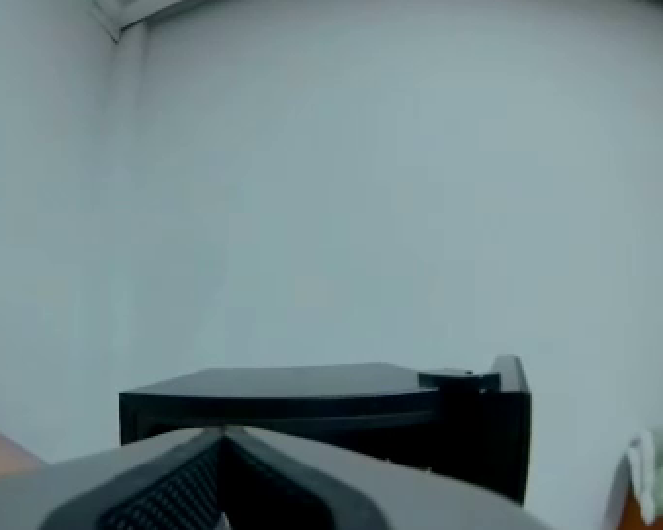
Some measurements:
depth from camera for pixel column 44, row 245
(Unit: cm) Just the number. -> 65.1
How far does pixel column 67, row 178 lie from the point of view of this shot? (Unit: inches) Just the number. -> 30.1
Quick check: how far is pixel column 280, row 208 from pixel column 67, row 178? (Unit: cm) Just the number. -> 80.6
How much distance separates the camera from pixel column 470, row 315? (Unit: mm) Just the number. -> 933
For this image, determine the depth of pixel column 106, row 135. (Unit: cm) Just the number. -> 94.9
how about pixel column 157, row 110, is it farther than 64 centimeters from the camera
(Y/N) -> Y
